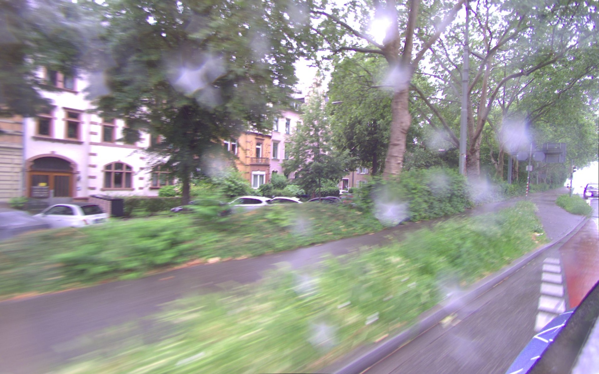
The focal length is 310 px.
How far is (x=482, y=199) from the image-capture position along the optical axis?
63.1 ft

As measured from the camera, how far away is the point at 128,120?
14785 mm

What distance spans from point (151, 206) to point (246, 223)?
56.8 ft

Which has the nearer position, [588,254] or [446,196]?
[588,254]

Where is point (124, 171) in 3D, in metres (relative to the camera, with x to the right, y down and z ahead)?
(-14.42, -0.93, 26.11)

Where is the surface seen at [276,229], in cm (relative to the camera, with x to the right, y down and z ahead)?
(-43, 98, 688)

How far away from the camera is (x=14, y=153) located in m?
21.1

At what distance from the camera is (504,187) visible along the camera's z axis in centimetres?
2395

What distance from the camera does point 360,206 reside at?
9.55 m

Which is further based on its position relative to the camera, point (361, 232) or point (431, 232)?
point (361, 232)

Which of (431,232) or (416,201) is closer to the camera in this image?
(431,232)

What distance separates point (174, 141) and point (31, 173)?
612 inches

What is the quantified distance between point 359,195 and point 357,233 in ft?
5.34

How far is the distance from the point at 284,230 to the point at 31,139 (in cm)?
2380

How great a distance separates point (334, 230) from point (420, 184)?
5.34 m

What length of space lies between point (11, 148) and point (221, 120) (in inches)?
625

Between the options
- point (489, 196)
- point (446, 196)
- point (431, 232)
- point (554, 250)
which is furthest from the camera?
point (489, 196)

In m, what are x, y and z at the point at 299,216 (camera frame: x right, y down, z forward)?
(0.10, 0.78, 7.53)

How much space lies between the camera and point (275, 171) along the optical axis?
3695cm

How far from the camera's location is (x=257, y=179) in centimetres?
3762

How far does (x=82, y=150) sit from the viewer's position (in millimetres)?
24085

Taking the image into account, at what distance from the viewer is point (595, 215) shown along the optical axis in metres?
15.1

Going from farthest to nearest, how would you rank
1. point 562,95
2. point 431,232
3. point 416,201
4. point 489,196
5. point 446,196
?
point 562,95 > point 489,196 > point 446,196 > point 416,201 > point 431,232
